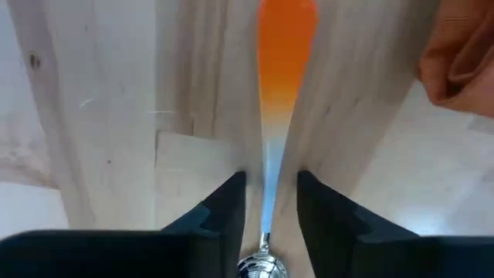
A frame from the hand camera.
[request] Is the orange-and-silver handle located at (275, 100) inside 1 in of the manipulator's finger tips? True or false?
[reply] false
